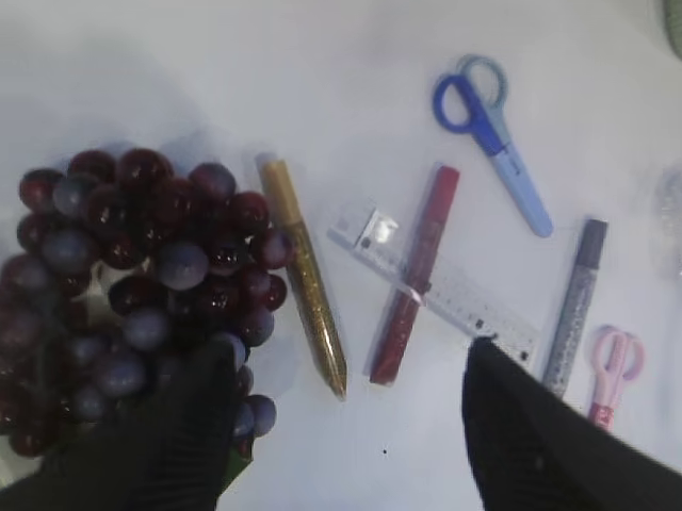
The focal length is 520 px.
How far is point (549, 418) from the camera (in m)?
0.09
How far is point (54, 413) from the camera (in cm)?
20.5
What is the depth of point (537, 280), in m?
0.34
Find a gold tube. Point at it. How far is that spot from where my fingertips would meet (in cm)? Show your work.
Where the fingertips would meet: pixel (351, 376), depth ~ 12.0 cm
Gold tube: pixel (304, 272), depth ~ 26.2 cm
Ahead = object depth - fingertip depth = 26.2 - 12.0 = 14.2 cm
Right of the fingertips ~ -2.1 cm
Down from the fingertips ~ -1.5 cm
Distance = sqrt(ahead**2 + right**2 + down**2) = sqrt(14.2**2 + (-2.1)**2 + (-1.5)**2) = 14.4 cm
